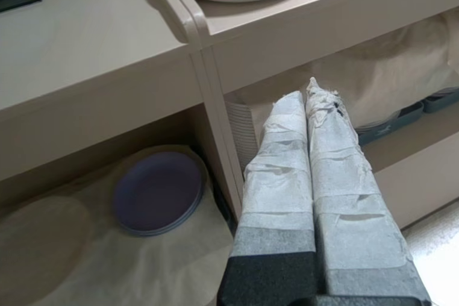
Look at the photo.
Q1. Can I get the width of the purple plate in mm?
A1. Looks like 203 millimeters.

